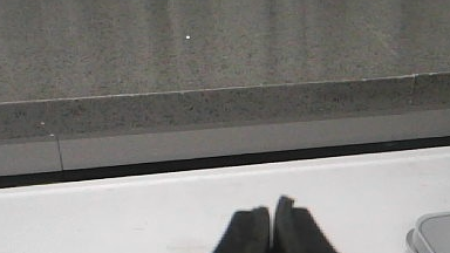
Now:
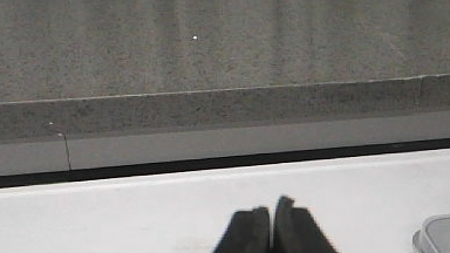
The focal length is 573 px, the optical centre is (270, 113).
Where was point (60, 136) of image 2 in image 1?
[52, 136]
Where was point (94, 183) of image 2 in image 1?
[87, 183]
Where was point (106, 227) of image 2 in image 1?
[99, 228]
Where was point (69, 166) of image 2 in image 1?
[61, 167]
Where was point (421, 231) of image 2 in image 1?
[415, 229]
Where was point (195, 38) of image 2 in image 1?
[187, 37]
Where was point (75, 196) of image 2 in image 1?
[68, 196]
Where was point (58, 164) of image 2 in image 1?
[50, 165]
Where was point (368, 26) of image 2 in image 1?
[361, 25]
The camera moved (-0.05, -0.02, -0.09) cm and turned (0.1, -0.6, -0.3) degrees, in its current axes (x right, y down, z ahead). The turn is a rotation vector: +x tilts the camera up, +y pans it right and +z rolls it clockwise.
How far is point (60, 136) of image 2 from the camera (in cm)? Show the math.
Same point in image 1: (52, 136)
Lens distortion: small
Corrected for the turn = (52, 136) rotated by (-0.1, 0.6, 0.3) degrees = (59, 136)
Shift in x = 59 − 60 = -1 px, too small to triangulate
Depth by eye ≈ 57.3 cm
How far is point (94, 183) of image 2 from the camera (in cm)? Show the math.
Same point in image 1: (87, 183)
Lens distortion: small
Corrected for the turn = (87, 183) rotated by (-0.1, 0.6, 0.3) degrees = (93, 183)
Shift in x = 93 − 94 = -1 px, too small to triangulate
Depth by eye ≈ 59.4 cm
